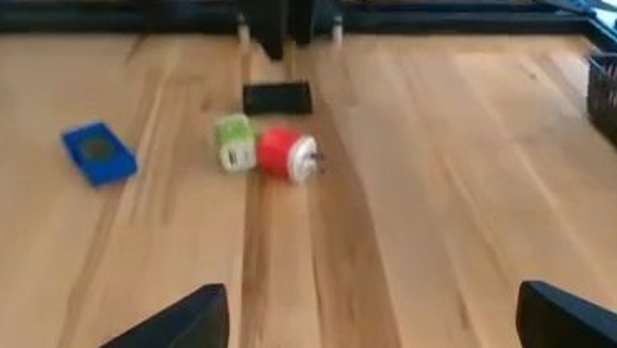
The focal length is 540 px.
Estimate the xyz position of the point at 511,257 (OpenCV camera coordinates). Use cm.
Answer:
(13.2, 5.4, 34.1)

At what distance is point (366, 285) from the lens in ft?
1.049

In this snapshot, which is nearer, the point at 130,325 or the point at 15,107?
the point at 130,325

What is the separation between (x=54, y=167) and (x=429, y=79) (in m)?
0.356

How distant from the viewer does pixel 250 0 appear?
1.304 feet

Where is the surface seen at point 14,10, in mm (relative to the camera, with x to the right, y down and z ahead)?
(-331, -183, 631)

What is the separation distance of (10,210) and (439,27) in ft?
1.628

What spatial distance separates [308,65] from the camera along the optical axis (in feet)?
1.860

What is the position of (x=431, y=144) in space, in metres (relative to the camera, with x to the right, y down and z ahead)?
(0.104, -0.025, 0.451)

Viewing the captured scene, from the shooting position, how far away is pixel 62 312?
0.302 m

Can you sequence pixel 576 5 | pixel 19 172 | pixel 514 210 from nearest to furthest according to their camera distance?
pixel 514 210 → pixel 19 172 → pixel 576 5

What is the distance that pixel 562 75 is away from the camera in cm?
56.4

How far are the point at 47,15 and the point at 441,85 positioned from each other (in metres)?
0.440

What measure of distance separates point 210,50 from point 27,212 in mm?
283

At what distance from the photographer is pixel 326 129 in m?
0.466

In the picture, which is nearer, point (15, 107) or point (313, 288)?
point (313, 288)

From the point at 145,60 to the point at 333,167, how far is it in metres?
0.263

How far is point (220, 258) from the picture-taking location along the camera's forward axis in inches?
13.29

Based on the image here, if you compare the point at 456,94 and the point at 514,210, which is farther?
the point at 456,94

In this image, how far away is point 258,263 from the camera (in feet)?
1.095

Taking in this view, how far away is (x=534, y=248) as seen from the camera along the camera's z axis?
13.65 inches

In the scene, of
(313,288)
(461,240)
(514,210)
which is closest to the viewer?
(313,288)

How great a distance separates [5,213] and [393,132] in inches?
11.82
